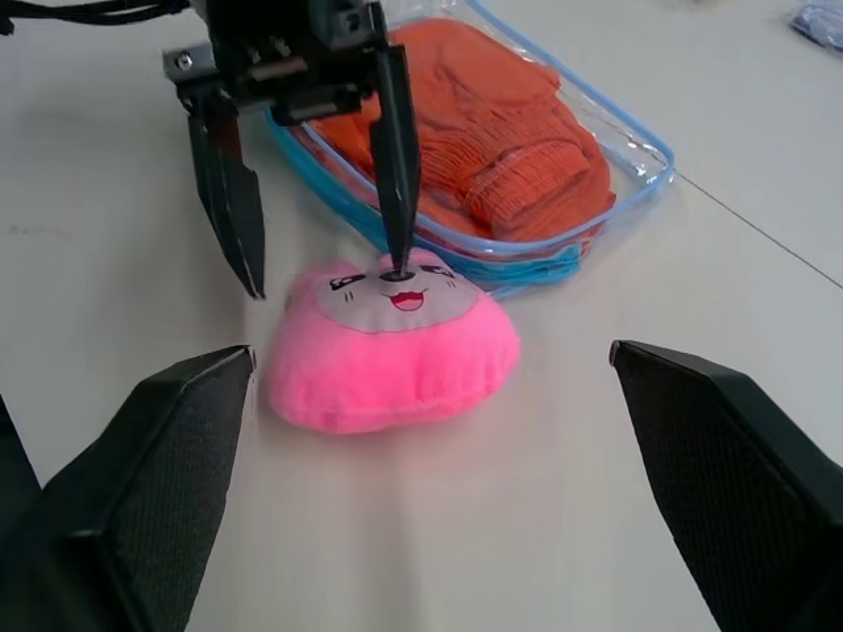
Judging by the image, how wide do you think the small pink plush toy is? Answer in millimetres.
Best guess: 55 millimeters.
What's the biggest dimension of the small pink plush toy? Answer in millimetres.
90 millimeters.
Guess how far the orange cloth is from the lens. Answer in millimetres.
Roughly 302 millimeters.
